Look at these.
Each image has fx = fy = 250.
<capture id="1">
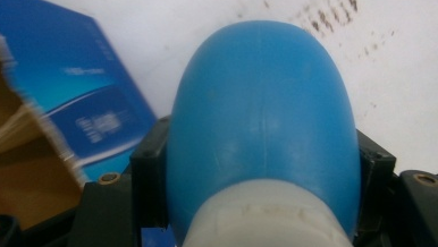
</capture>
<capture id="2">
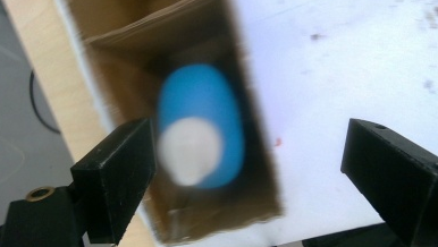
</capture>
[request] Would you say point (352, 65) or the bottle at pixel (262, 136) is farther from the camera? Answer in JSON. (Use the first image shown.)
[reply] {"estimate": "point (352, 65)"}
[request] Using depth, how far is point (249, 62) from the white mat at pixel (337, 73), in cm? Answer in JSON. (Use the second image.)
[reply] {"estimate_cm": 10.6}
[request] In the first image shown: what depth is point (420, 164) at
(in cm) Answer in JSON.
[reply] {"estimate_cm": 30.2}
